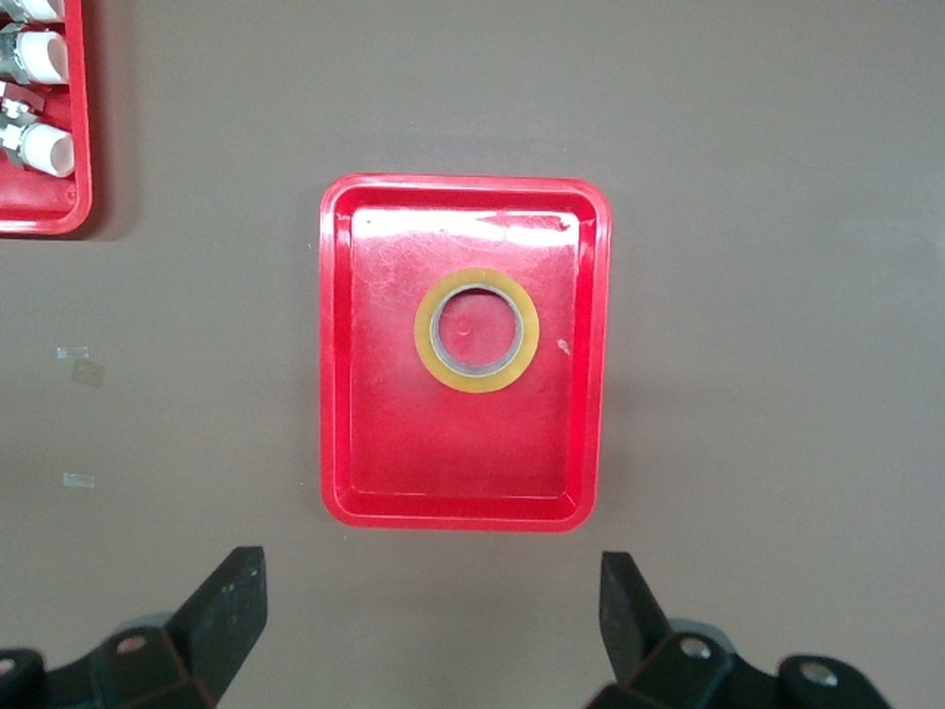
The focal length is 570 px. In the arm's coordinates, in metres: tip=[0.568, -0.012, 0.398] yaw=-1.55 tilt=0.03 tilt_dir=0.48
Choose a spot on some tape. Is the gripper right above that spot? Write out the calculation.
Tape: at (488, 377)
Spot straight below the gripper: (465, 388)
Offset right in the image ≈ 0.020 m
Offset up in the image ≈ 0.010 m
Image right, in the arm's axes = (cos(yaw), sin(yaw)) = (cos(-1.55), sin(-1.55)) = (0.021, -1.000)
Image up, in the arm's axes = (-sin(yaw), cos(yaw)) = (1.000, 0.021)
Move = offset right * image right + offset up * image up = 0.020 * (0.021, -1.000) + 0.010 * (1.000, 0.021) = (0.010, -0.020) m
Goal = tip + move = (0.568, -0.012) + (0.010, -0.020) = (0.578, -0.032) m
Distance to move = sqrt(0.010^2 + (-0.020)^2) = 0.022 m
Lined up (within 0.02 m)? 0.022 >= 0.02, so no
